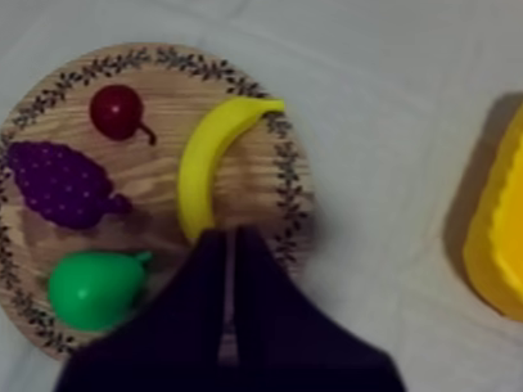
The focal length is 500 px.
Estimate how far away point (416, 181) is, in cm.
43.7
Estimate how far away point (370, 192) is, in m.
0.432
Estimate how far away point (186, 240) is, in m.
0.413
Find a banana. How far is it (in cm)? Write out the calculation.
Position in the image: (239, 112)
Endpoints: (179, 219), (251, 97)
Size in pixels = sqrt((251 - 179)**2 + (219 - 97)**2) = 142 px
Actual size ~ 11.7 cm
Distance from the camera = focal length * actual size / size in pixels = 500 * 11.7 / 142 = 41.2 cm
